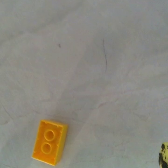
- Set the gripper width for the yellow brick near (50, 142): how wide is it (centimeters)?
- Around 3.6 cm, I'd say.
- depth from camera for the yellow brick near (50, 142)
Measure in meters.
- 0.223 m.
